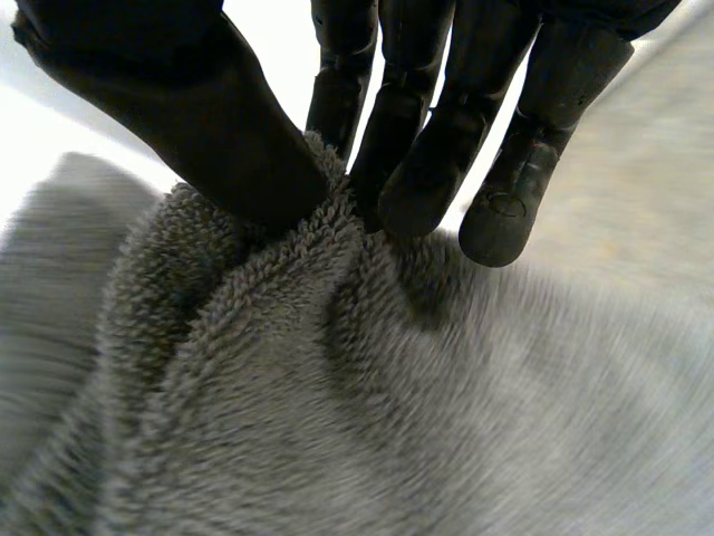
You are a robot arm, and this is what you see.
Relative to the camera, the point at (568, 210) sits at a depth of 76.3 centimetres.
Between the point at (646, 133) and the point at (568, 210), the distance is 16.7 centimetres.
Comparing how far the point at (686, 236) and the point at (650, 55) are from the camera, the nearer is the point at (686, 236).
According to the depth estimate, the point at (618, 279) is 66.4 centimetres from the camera.
